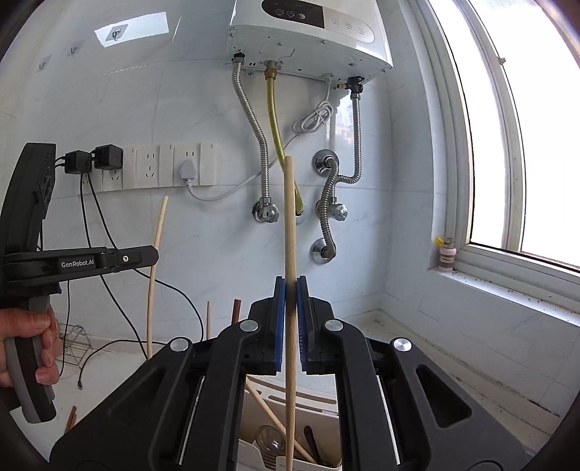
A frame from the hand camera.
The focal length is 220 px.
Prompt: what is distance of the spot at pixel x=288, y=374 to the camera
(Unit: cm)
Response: From the look of it, the spot at pixel x=288, y=374 is 11.4 cm from the camera.

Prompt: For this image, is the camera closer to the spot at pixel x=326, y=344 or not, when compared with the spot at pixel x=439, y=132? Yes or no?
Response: yes

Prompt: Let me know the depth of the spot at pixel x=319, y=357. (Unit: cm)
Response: In this image, the depth of the spot at pixel x=319, y=357 is roughly 6.8 cm.

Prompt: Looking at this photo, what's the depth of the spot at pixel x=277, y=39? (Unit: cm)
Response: The estimated depth of the spot at pixel x=277, y=39 from the camera is 28.9 cm.

